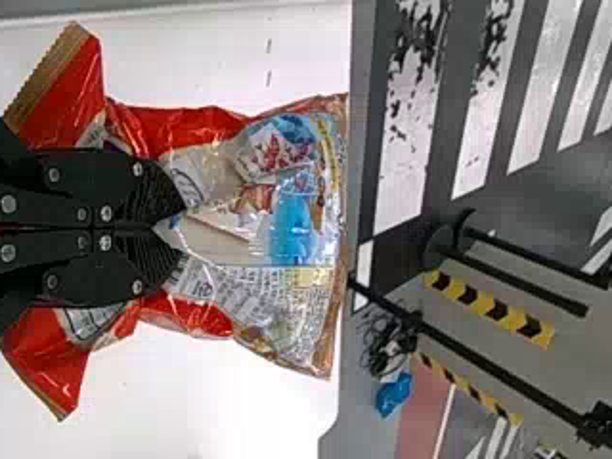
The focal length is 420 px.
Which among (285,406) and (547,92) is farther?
(547,92)

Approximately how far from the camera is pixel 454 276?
259.3 cm

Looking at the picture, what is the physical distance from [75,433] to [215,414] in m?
0.211

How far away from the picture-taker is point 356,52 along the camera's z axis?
157.7 cm

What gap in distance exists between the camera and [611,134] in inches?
175.36

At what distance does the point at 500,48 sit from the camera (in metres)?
2.272

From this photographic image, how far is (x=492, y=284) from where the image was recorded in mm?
2487

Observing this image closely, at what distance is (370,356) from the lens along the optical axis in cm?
257.2

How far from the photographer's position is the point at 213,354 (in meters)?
0.613

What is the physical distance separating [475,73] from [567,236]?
3.447 m

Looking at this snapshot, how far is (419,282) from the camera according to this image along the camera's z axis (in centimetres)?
266.1

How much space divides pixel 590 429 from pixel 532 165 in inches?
94.65

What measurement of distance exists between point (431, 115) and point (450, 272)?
1055 millimetres

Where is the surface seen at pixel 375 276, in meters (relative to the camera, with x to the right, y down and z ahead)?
(0.385, 0.258, 2.275)

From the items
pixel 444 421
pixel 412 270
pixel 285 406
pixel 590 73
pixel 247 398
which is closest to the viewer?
pixel 247 398

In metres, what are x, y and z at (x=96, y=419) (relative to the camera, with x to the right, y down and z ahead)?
(-0.259, 0.236, 0.519)

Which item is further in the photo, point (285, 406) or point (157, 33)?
point (285, 406)

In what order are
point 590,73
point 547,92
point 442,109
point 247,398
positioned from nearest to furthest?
point 247,398
point 442,109
point 547,92
point 590,73

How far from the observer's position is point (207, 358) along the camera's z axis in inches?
23.94

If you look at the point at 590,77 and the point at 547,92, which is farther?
the point at 590,77

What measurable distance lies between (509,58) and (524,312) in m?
1.478

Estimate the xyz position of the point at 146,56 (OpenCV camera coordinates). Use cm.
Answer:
(-15.3, -16.7, 40.1)

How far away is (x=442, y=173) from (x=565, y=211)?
9.069ft
